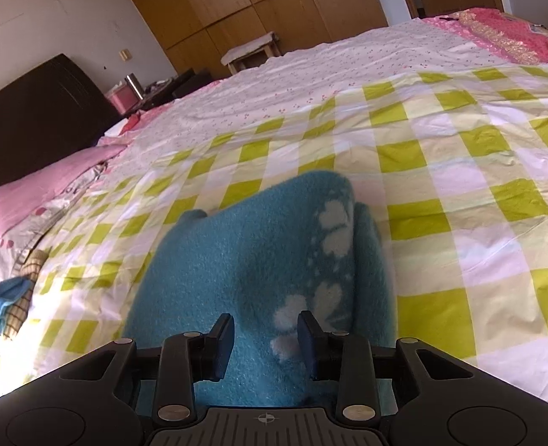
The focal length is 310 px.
the surface at (494, 123) distance from lens	0.3 metres.
the surface at (410, 270) depth estimate	0.2 metres.
viewer distance to the surface at (456, 20)	0.8 metres.
